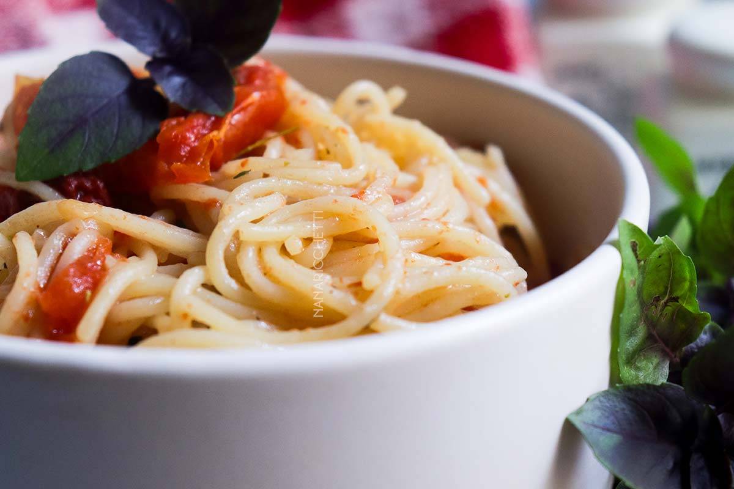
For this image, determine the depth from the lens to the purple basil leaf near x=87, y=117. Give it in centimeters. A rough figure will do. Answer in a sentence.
From where the picture was taken, the purple basil leaf near x=87, y=117 is about 20 centimeters away.

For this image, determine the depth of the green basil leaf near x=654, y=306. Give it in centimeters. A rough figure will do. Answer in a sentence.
From where the picture was taken, the green basil leaf near x=654, y=306 is about 18 centimeters away.

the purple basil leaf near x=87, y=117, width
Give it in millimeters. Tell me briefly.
The purple basil leaf near x=87, y=117 measures 18 millimeters across.

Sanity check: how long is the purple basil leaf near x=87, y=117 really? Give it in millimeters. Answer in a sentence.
Lengthwise, the purple basil leaf near x=87, y=117 comes in at around 26 millimeters.

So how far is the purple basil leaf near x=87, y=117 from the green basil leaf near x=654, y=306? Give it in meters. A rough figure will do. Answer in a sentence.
In the real scene, the purple basil leaf near x=87, y=117 and the green basil leaf near x=654, y=306 are separated by 0.10 meters, point to point.

